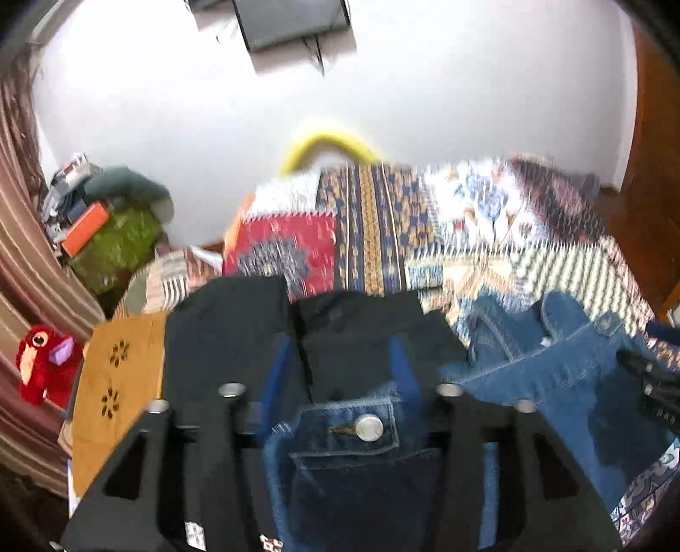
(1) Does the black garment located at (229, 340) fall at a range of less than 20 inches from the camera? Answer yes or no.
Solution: Yes
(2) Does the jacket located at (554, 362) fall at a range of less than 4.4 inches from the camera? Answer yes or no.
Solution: No
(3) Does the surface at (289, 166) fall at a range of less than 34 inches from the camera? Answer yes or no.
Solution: No
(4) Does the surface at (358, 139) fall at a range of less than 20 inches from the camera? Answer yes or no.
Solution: No
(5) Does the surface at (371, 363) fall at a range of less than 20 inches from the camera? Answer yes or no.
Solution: Yes
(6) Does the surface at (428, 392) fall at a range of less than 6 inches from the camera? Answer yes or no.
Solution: Yes
